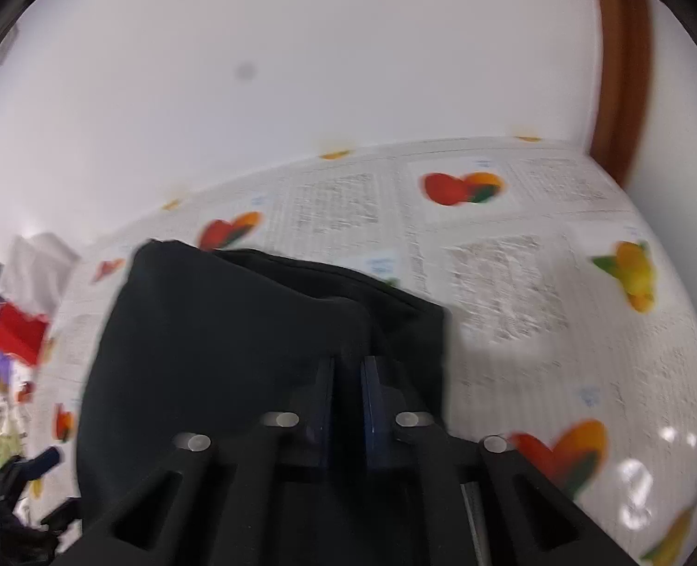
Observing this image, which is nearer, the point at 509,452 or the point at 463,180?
the point at 509,452

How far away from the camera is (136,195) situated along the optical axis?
0.34m

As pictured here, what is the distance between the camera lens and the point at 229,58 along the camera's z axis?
7.93 inches

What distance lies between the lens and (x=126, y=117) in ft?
0.74

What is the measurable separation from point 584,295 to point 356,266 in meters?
0.18

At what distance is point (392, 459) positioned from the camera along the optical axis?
0.07 metres

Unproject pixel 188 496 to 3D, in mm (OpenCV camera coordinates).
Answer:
(-37, 48, 44)

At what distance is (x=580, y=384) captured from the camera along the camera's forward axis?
0.13 meters

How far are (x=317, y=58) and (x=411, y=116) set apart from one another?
121 mm

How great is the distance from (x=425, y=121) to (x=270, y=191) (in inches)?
7.72

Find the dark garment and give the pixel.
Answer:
(225,338)

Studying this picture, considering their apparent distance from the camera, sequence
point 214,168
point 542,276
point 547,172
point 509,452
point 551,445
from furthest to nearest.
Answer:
point 214,168 > point 547,172 > point 542,276 > point 551,445 > point 509,452

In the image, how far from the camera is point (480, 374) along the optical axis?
15.7 centimetres

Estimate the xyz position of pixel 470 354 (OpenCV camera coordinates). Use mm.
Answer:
(77, 44, 166)

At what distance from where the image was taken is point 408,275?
0.685ft

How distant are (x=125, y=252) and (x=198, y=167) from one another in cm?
18.0

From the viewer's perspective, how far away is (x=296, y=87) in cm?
24.3

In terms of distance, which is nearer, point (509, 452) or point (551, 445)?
point (509, 452)
